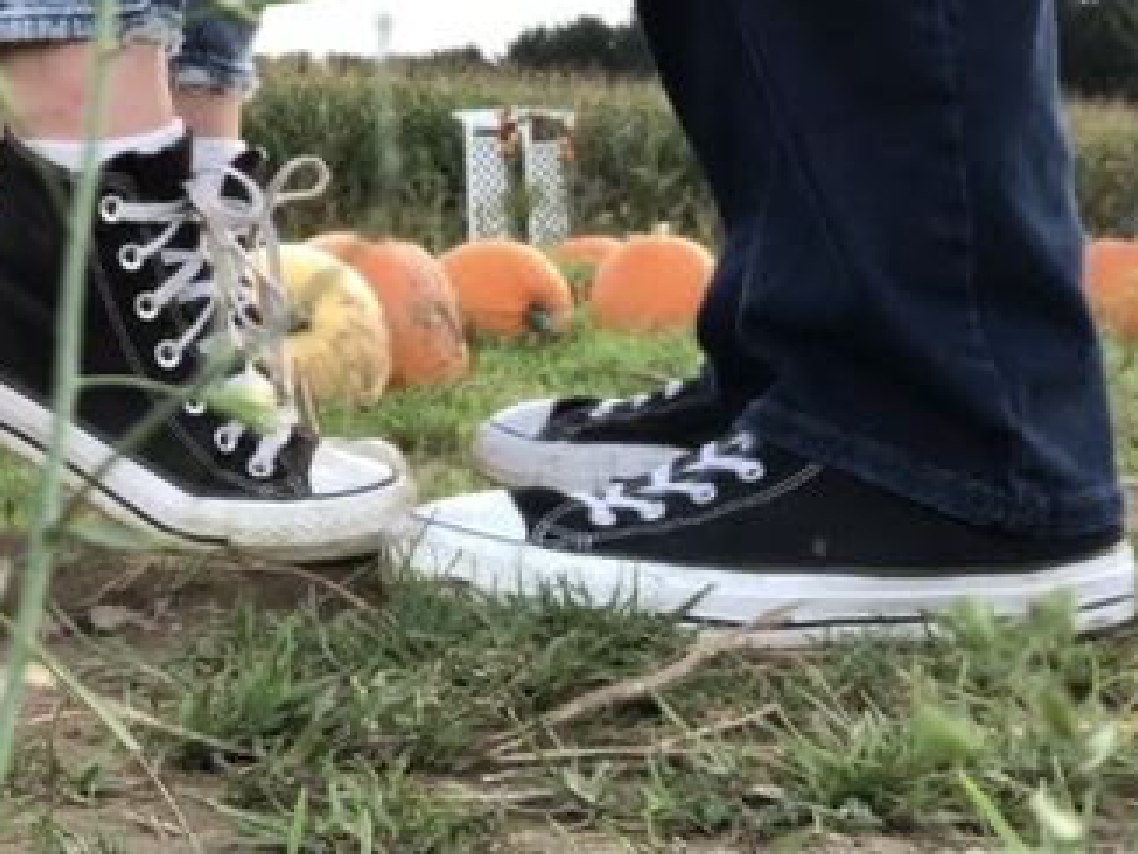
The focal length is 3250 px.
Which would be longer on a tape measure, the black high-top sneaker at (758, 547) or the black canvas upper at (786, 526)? The black high-top sneaker is bigger.
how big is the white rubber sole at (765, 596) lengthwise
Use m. Around 0.30 metres, longest side.
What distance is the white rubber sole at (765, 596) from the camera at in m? Close to 1.30 metres.
